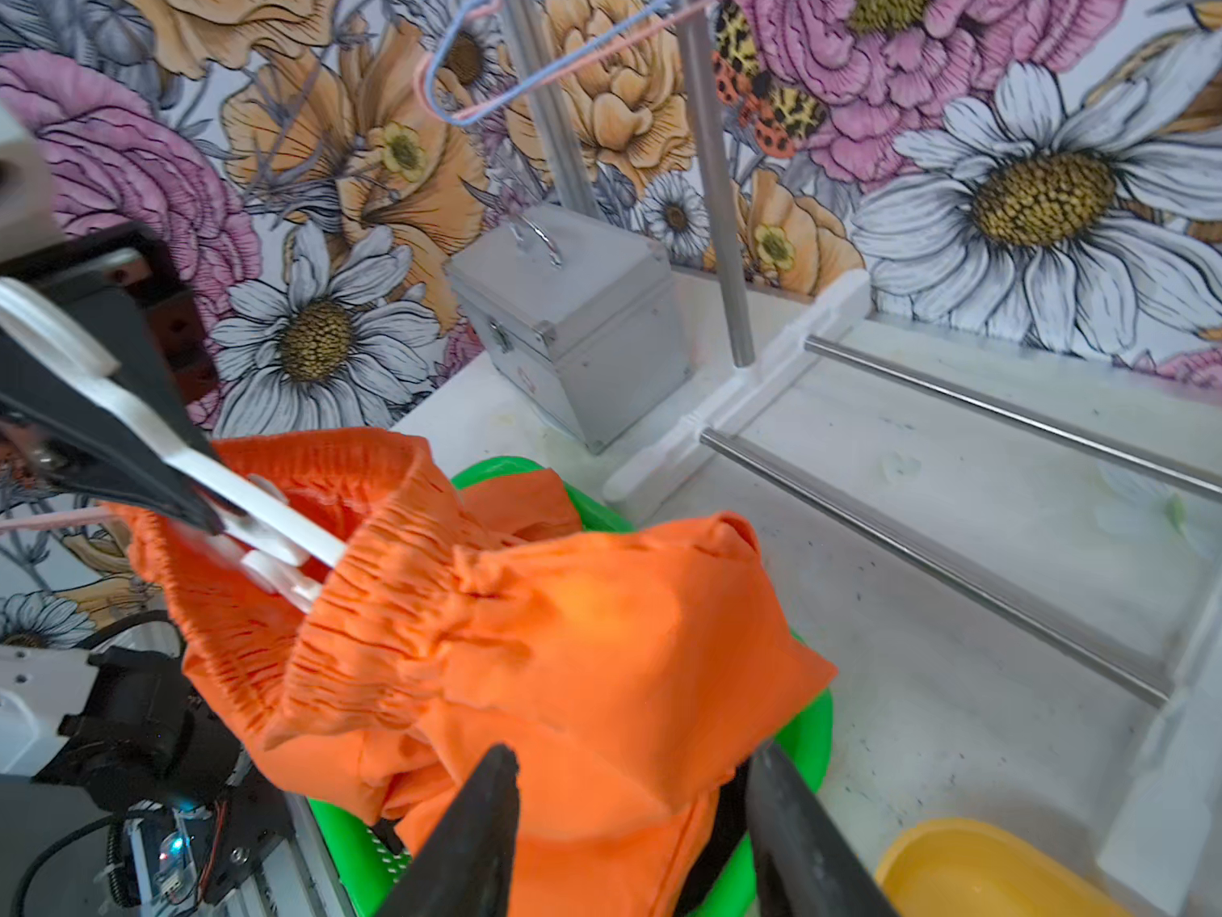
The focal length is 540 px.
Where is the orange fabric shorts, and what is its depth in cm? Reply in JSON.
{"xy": [610, 654], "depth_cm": 15.6}
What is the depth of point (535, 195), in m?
0.843
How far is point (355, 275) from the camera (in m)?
0.704
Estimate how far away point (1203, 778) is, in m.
0.278
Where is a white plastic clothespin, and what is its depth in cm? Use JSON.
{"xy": [7, 300], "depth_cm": 15.1}
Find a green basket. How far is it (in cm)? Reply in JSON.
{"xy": [367, 866], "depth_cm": 32.1}
